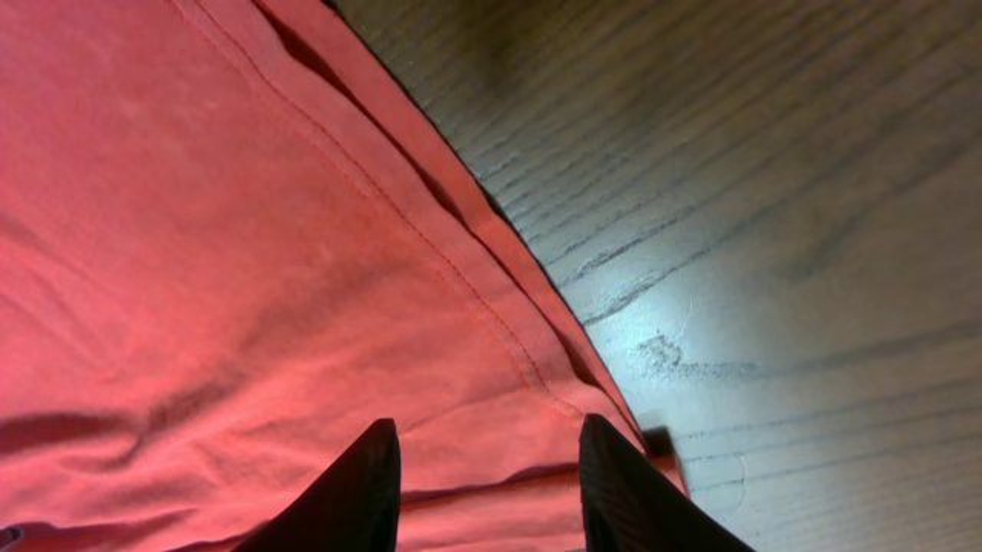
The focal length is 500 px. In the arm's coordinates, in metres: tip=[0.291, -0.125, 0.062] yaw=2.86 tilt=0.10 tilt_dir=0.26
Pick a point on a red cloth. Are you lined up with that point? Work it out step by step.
Red cloth: at (273, 289)
Going straight down, the gripper lands at: (507, 275)
Error right in the image ≈ -0.082 m
Error up in the image ≈ -0.011 m
Image right, in the arm's axes = (cos(yaw), sin(yaw)) = (cos(2.86), sin(2.86)) = (-0.961, 0.278)
Image up, in the arm's axes = (-sin(yaw), cos(yaw)) = (-0.278, -0.961)
Move = error right × image right + error up × image up = -0.082 × (-0.961, 0.278) + (-0.011) × (-0.278, -0.961) = (0.082, -0.012) m
New position = tip + move = (0.291, -0.125) + (0.082, -0.012) = (0.373, -0.137) m
Distance to move = √(0.082² + (-0.012)²) = 0.083 m
Lined up (within 0.02 m)? 0.083 ≥ 0.02, so no
